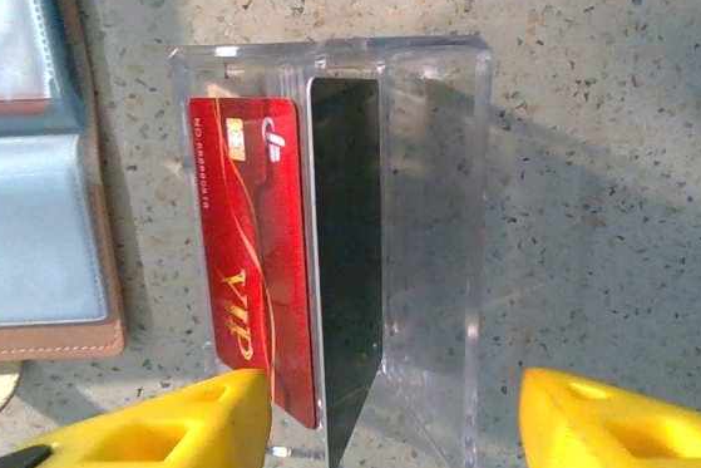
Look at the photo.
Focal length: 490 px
1. From the camera's view, to reach the red credit card near (x=243, y=137), which way must the card holder near (x=49, y=256) travel horizontally?
A. right B. left
A. right
2. up or down in the image to move the gripper toward the red credit card near (x=243, y=137)?
A. down B. up
B. up
3. moving the gripper 2.7 centimeters forward: do the fingertips end up past the card holder near (x=49, y=256)?
A. Yes B. No
B. No
